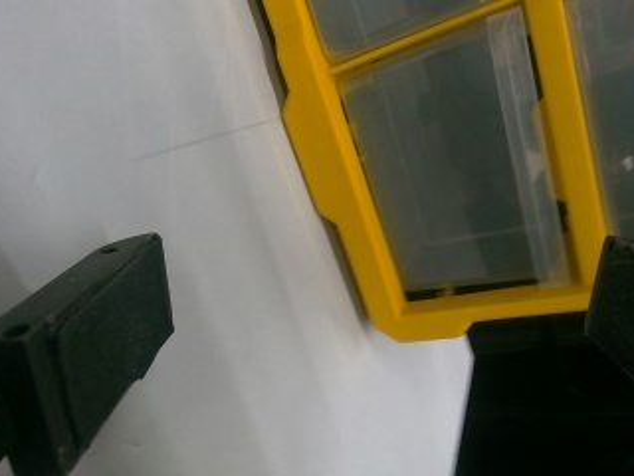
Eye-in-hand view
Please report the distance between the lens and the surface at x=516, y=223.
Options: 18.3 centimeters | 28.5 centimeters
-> 18.3 centimeters
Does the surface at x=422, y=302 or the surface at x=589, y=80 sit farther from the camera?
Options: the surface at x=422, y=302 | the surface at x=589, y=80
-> the surface at x=422, y=302
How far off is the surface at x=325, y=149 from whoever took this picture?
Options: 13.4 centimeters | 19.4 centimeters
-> 19.4 centimeters
